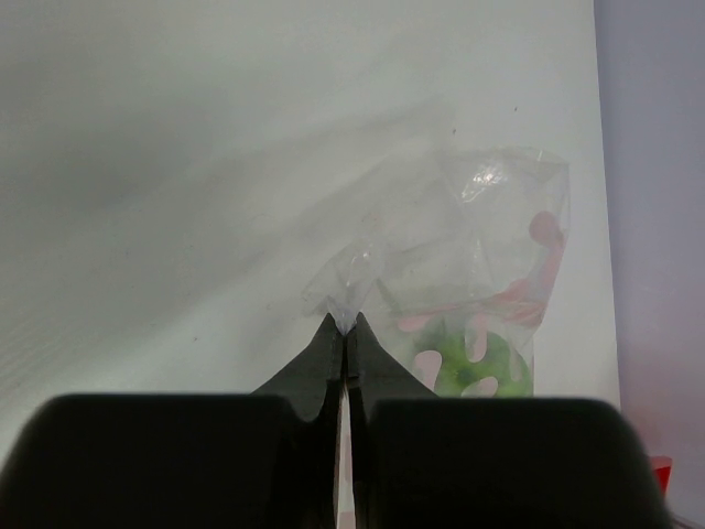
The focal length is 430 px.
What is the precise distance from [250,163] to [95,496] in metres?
0.19

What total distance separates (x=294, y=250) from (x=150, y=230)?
0.07 meters

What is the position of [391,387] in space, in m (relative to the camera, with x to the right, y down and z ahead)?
(0.007, 0.023, 0.082)

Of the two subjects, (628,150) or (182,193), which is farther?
(628,150)

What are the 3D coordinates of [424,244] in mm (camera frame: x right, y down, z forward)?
(47, -16, 288)

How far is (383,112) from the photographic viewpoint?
26.0 cm

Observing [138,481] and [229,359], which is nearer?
[138,481]

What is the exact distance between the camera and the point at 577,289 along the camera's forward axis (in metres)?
0.52

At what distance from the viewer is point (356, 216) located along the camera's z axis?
0.838ft

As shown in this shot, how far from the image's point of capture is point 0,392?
15.1 centimetres

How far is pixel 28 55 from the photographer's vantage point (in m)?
0.14

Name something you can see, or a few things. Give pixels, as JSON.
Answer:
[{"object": "fruit", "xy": [468, 358]}]

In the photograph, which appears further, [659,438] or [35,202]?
[659,438]

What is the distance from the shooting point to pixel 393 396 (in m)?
0.08

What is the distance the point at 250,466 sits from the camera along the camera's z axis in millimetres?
30

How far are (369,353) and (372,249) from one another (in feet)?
0.54

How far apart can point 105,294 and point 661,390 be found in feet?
2.59

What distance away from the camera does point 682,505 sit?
30.97 inches
